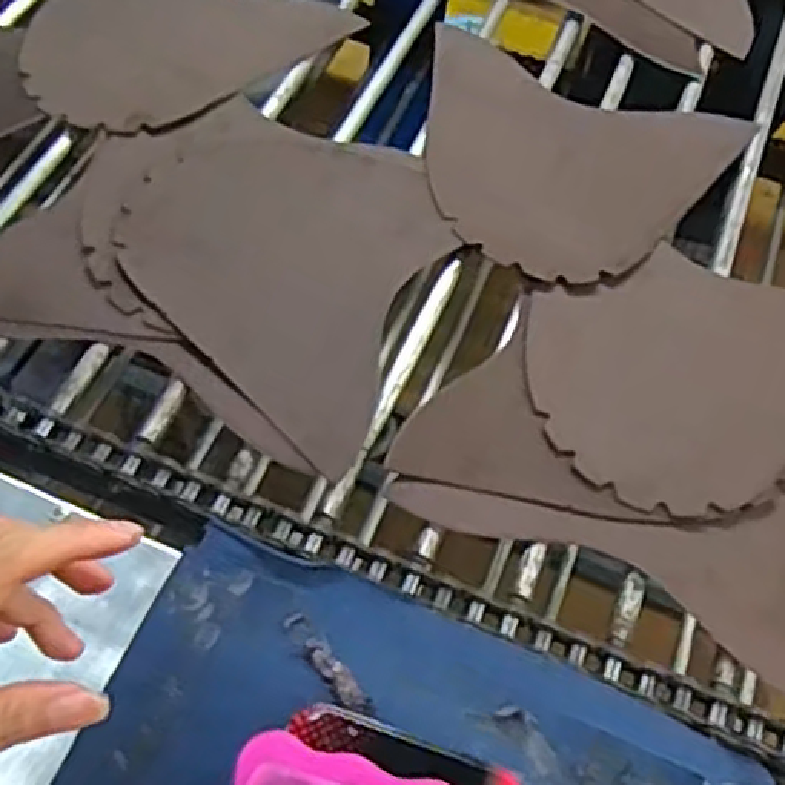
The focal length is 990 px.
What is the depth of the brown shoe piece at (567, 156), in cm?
72.1
